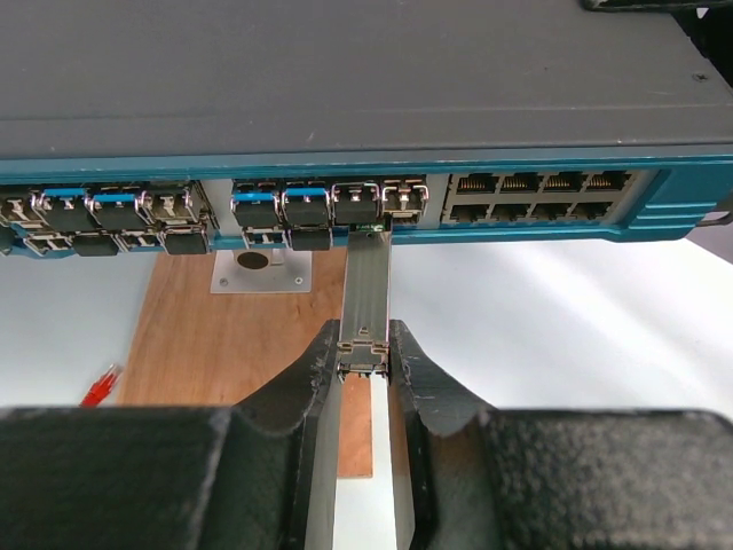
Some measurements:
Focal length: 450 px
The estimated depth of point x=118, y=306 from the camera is 44 cm.
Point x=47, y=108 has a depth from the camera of 14 cm.
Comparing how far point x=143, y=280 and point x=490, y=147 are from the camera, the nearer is point x=490, y=147.
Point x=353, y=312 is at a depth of 13 cm.
